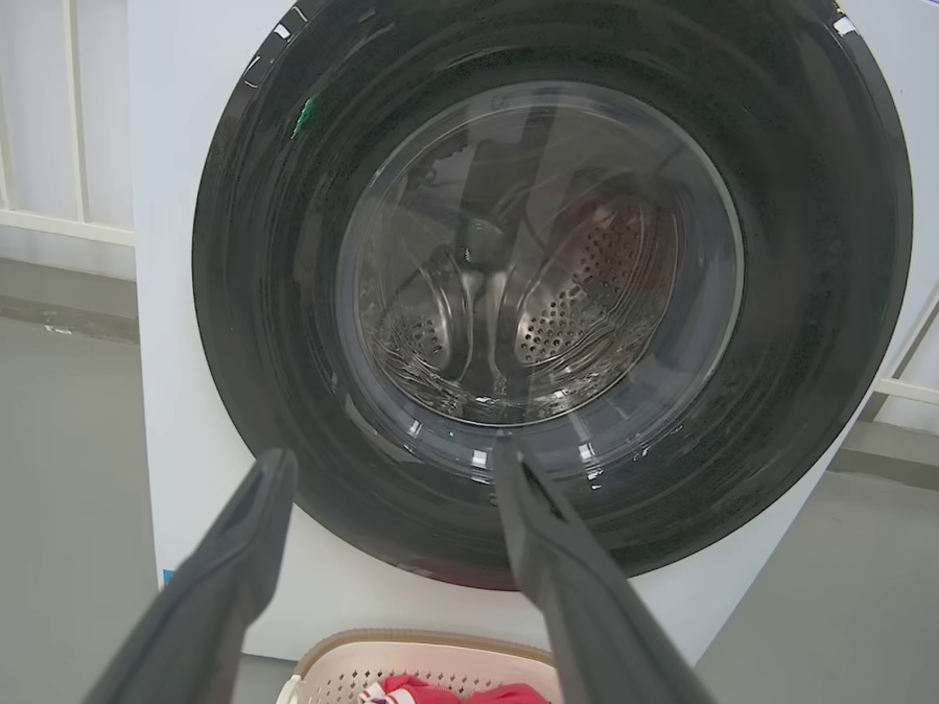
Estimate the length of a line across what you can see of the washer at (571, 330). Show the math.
Actual span ≈ 52.0 cm
Edge pixels: (141, 330), (904, 330)
Span in the image = 904 - 141 = 763 px
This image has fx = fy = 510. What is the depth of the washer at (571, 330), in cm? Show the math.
Depth = focal length * actual span / span in the image = 510 * 52.0 / 763 = 34.8 cm
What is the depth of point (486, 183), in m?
0.345
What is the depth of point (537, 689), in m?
0.457
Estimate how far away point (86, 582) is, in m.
0.593
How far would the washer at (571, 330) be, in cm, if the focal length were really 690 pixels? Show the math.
Depth = focal length * actual span / span in the image = 690 * 52.0 / 763 = 47.0 cm
